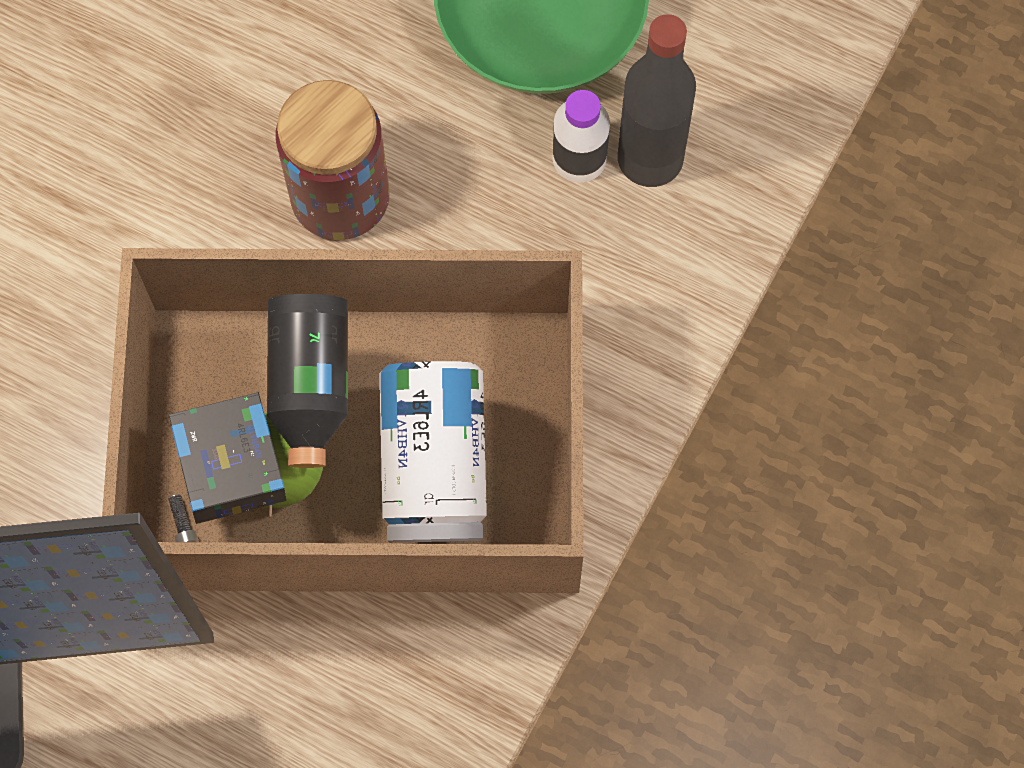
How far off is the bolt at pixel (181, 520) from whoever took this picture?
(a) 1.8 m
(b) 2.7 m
a
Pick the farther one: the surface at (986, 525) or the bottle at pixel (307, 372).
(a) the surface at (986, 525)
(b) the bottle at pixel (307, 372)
a
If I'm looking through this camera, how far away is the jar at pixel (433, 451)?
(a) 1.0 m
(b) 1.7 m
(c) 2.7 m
b
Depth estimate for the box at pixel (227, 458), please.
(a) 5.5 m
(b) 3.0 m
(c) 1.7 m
c
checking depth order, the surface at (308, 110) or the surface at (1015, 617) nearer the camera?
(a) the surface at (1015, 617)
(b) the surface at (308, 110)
b
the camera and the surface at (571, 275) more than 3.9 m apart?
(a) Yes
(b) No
b
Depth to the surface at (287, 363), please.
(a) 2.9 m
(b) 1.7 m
b
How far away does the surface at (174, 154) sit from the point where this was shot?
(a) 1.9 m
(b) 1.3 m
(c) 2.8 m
a
